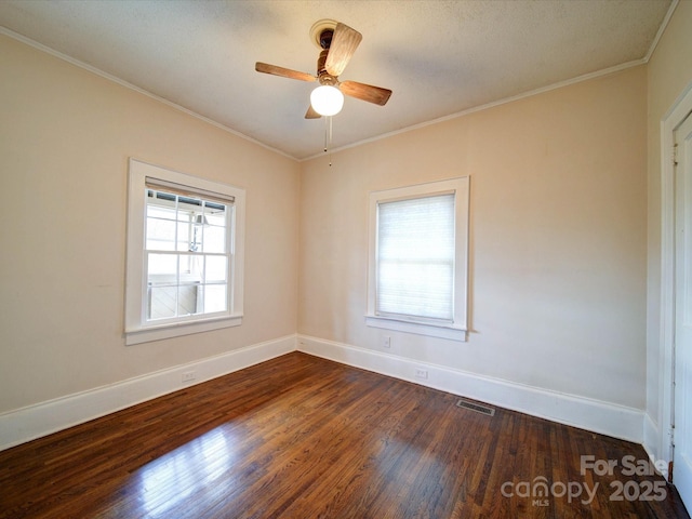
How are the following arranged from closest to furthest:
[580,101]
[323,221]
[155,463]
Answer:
[155,463] → [580,101] → [323,221]

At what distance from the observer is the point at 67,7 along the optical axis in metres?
1.76

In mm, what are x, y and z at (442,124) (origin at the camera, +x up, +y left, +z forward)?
(1464, -1052, 3010)

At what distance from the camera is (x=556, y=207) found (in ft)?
7.89

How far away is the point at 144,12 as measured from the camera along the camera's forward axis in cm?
179

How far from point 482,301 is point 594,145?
158 centimetres

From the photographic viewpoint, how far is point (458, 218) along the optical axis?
9.39 feet

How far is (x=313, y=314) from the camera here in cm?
407

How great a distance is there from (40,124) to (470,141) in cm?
367

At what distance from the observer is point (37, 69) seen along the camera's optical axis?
2.07 metres

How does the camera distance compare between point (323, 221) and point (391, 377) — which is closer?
point (391, 377)

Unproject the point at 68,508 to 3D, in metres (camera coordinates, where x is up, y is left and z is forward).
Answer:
(-1.31, 1.46, 1.46)

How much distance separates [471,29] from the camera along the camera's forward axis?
1.88m

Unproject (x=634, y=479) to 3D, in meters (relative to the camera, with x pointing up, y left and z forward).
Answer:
(-1.37, -1.80, 1.73)

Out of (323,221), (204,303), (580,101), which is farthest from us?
(323,221)

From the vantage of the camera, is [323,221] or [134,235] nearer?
[134,235]

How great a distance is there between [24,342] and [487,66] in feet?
13.4

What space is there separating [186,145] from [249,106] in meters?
0.80

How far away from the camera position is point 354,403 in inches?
104

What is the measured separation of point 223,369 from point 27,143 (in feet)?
8.58

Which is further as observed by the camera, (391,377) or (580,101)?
(391,377)

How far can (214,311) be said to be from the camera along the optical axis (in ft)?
10.6

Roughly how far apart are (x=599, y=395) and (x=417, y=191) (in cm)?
240
